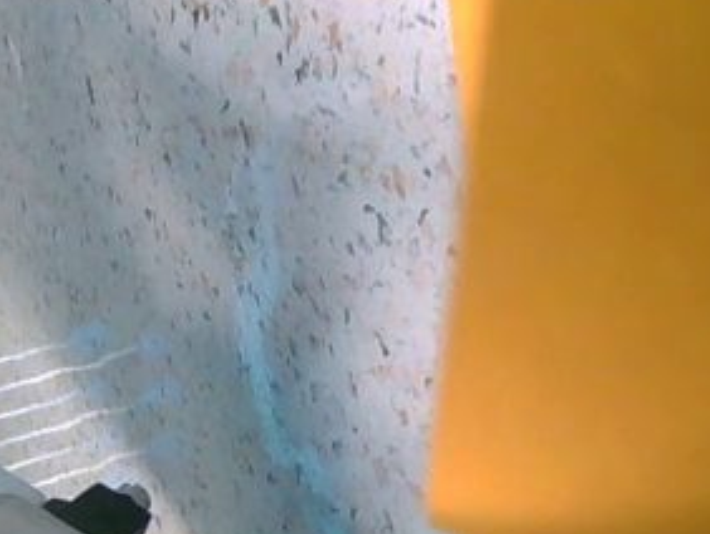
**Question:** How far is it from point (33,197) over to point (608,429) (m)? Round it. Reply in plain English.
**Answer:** About 0.22 meters.

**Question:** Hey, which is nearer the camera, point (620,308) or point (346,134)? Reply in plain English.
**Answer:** Pretty sure it's point (620,308).

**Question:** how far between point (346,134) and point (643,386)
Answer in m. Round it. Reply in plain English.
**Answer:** Roughly 0.05 meters.

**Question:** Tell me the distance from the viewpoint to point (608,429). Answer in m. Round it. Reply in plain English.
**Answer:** 0.08 meters.

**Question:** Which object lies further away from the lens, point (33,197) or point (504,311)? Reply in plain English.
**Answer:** The more distant is point (33,197).

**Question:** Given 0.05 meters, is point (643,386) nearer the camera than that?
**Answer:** No.

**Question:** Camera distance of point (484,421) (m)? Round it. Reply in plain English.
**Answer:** Its depth is about 0.10 meters.

